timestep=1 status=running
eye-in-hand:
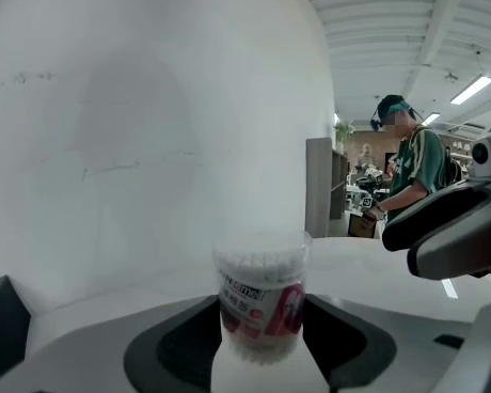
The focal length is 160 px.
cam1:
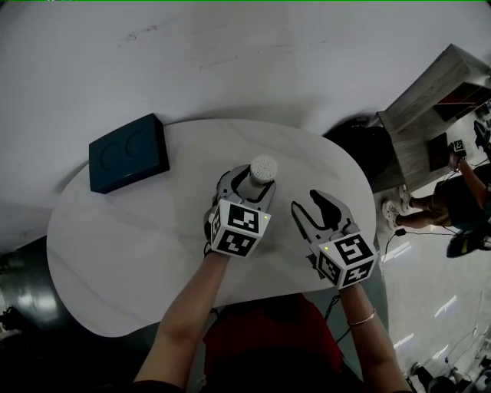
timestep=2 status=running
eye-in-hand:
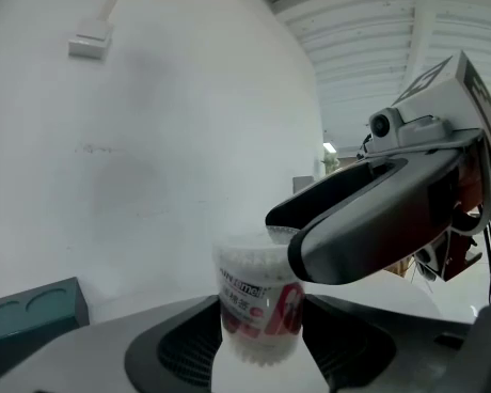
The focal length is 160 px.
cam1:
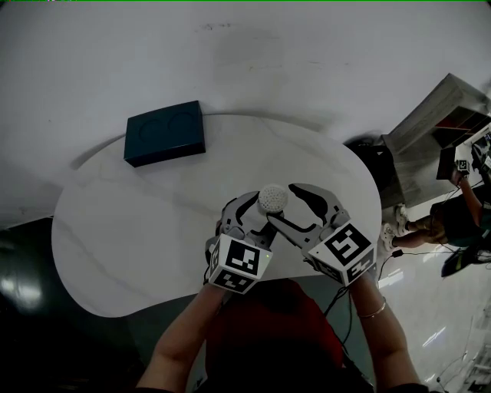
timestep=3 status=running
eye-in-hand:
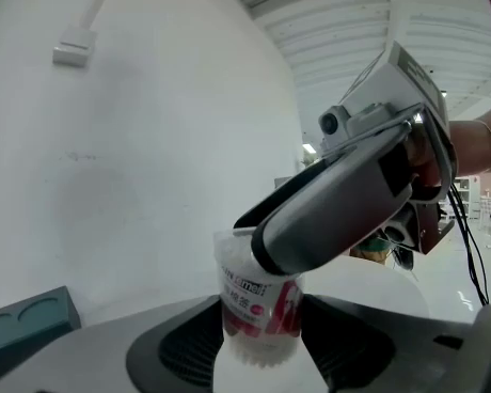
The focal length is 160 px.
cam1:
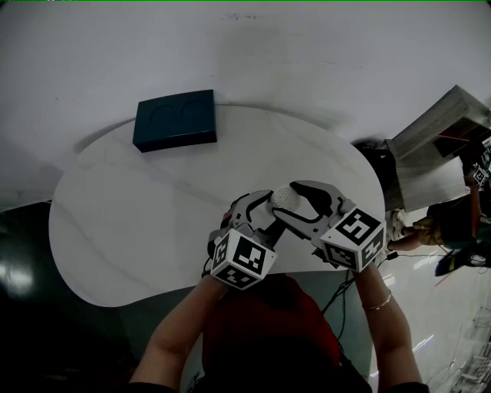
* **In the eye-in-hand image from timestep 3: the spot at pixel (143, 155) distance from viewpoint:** 38.3 cm
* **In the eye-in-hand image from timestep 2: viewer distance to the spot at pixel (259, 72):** 74.6 cm
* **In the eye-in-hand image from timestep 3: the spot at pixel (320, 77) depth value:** 199.1 cm
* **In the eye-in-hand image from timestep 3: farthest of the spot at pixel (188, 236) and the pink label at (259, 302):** the spot at pixel (188, 236)
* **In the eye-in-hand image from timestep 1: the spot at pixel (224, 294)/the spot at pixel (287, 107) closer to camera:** the spot at pixel (224, 294)
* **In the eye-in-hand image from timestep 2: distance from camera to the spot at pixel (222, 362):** 13.8 cm
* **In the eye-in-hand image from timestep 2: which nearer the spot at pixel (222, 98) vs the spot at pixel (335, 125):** the spot at pixel (222, 98)
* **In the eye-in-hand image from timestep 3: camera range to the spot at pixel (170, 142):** 45.3 cm
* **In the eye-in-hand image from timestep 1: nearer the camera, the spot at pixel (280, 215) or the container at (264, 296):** the container at (264, 296)
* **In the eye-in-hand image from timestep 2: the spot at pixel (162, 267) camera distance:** 36.2 cm
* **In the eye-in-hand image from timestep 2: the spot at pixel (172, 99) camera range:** 40.7 cm
